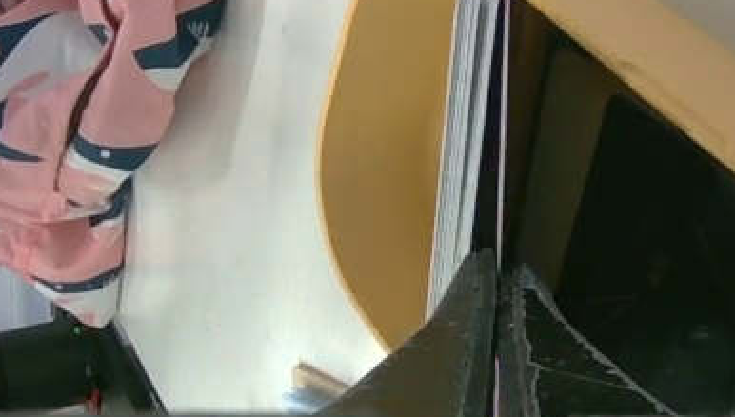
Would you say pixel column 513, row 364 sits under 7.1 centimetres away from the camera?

No.

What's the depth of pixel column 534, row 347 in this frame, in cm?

Its depth is about 9.6 centimetres.

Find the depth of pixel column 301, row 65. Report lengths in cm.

32.2 centimetres.

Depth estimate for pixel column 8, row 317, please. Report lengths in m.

Looks like 0.683 metres.

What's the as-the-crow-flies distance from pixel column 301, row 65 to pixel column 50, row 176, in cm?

Approximately 14.5 centimetres.

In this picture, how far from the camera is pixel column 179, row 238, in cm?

Close to 46.8 centimetres.

